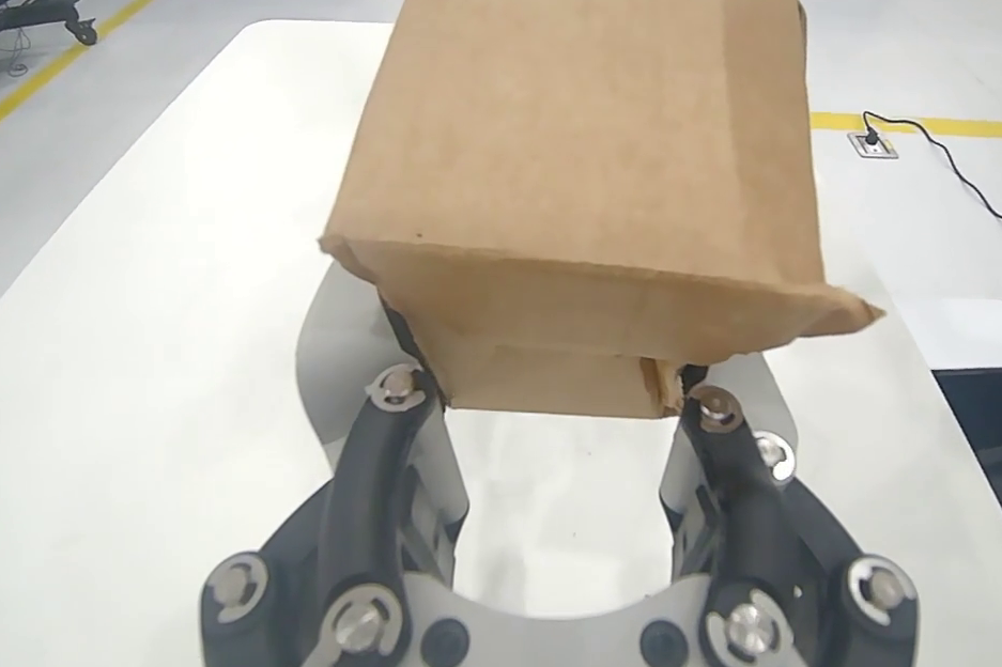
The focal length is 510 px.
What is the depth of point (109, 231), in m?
0.35
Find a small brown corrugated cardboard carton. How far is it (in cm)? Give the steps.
Location: (579, 183)
Edges: (347, 167), (813, 181)
Apparent span = √((813 − 347)² + (181 − 167)²) = 466 px
Real span ≈ 7.2 cm
Depth = focal length × real span / apparent span = 510 × 7.2 / 466 = 7.9 cm
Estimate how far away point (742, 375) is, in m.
0.10
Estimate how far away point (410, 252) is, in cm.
7.0
